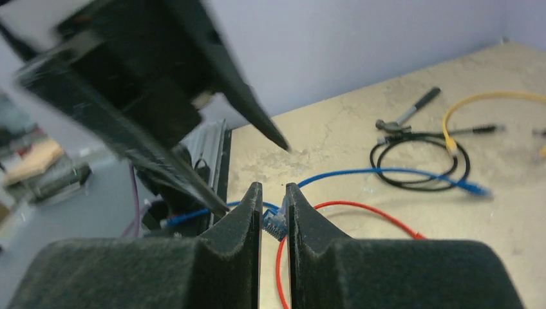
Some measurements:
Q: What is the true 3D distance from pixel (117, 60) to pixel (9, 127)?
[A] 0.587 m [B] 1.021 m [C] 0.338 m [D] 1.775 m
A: D
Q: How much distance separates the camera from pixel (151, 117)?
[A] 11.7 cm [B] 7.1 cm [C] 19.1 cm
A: C
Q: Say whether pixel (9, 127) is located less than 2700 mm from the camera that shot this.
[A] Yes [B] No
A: A
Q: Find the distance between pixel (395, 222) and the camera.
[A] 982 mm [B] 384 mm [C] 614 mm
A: B
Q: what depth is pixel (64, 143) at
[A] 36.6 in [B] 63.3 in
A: A
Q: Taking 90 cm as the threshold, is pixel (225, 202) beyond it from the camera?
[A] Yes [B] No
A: B
